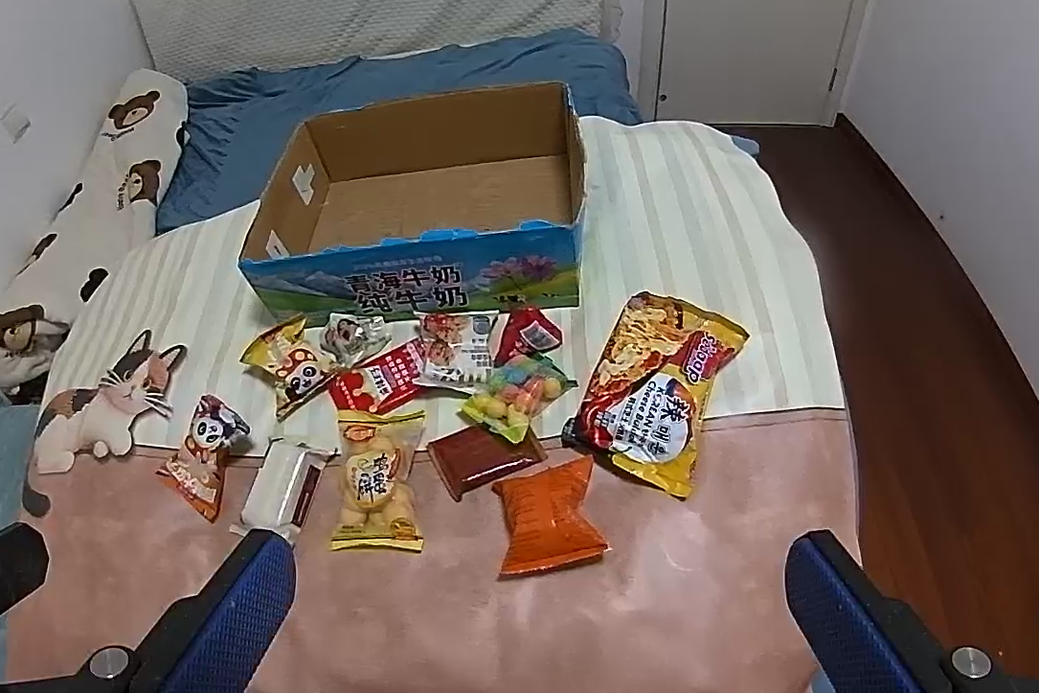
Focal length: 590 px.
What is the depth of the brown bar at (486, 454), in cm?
54.9
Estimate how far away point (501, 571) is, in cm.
45.2
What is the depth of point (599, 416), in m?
0.511
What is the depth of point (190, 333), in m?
0.606
